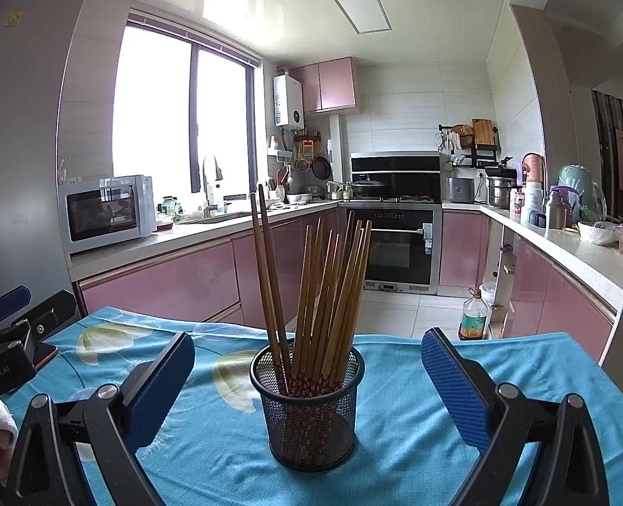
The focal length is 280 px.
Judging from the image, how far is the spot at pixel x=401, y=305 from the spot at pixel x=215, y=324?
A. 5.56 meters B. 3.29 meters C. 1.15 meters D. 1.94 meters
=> D
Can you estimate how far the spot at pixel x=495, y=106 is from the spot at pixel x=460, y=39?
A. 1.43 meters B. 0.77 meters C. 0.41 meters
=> B
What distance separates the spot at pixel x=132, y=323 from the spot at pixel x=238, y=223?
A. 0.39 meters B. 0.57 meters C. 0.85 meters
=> C
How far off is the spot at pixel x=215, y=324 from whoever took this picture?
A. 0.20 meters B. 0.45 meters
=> B
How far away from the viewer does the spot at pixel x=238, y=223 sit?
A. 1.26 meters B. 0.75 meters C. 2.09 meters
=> A
